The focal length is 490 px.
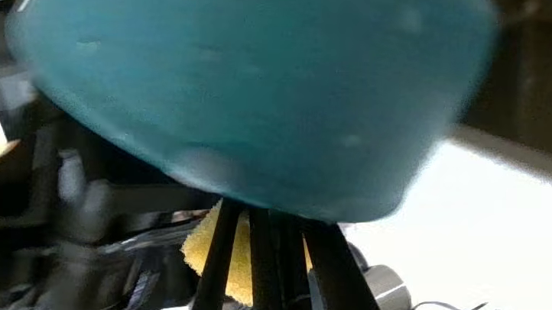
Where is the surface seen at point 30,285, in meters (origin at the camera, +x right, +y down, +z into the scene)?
(-0.106, 0.056, 0.197)

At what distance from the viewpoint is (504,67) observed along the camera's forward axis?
38.9 centimetres

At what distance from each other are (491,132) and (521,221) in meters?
0.053

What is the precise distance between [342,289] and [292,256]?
0.041ft

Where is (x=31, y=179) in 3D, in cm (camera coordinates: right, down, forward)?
(-10.0, 1.0, 19.1)

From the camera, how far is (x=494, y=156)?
271 mm

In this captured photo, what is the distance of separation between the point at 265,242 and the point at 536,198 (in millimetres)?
204

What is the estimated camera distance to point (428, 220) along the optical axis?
332 millimetres

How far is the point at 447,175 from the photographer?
30.6 cm

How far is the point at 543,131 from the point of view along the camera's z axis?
286 mm

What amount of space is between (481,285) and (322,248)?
24.1 cm

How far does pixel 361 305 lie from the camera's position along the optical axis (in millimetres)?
90

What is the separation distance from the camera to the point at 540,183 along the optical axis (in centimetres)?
25.1

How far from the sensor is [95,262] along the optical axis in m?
0.198
